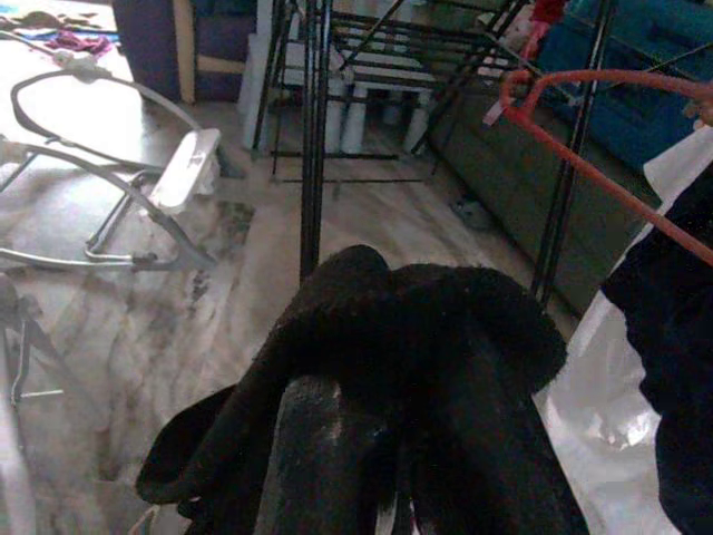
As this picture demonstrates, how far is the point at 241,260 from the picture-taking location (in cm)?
108.3

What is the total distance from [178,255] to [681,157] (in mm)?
864

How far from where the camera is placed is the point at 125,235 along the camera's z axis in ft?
3.45

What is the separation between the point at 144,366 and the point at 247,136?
2.667 feet

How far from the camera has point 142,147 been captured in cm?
131.7

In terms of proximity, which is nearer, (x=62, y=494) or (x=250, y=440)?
(x=250, y=440)

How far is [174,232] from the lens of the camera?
89.1cm

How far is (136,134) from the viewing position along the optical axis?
1358 mm

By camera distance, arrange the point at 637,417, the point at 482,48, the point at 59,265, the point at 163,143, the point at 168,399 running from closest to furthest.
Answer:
the point at 637,417
the point at 168,399
the point at 59,265
the point at 482,48
the point at 163,143

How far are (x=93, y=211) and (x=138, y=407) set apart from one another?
0.55 metres

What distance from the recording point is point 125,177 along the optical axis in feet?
3.94

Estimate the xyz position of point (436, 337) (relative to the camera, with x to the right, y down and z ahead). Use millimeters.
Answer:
(11, 10, 66)

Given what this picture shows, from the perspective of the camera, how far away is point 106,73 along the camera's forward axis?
3.339 ft

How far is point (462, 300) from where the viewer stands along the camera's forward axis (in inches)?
2.62

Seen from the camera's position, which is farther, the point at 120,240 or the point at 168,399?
the point at 120,240

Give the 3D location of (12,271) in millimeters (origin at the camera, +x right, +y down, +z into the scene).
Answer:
(-704, 8, 914)

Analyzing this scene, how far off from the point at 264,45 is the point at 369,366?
4.717ft

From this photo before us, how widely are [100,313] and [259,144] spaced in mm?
714

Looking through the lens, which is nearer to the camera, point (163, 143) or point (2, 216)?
point (2, 216)

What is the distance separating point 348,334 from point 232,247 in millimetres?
1090

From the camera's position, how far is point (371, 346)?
63 mm

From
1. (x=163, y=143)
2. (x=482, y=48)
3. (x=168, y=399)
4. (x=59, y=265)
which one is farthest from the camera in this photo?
(x=163, y=143)

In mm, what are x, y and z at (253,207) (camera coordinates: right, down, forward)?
(-290, -161, 1231)
